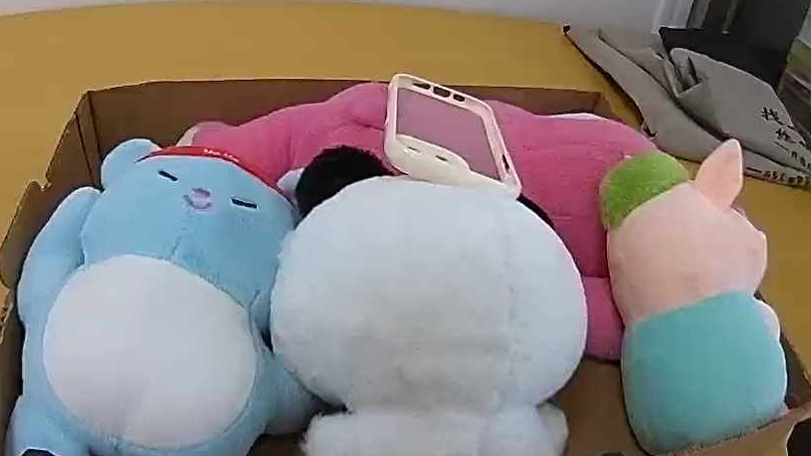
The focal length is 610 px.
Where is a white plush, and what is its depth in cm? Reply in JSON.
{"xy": [423, 318], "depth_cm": 24.5}
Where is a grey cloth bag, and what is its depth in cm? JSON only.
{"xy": [711, 99], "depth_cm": 61.3}
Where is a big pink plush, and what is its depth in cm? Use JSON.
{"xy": [552, 148], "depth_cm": 38.6}
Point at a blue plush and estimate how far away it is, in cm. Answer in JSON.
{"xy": [154, 308], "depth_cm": 25.7}
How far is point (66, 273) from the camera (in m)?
0.285
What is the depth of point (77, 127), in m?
0.409
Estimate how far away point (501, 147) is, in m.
0.358
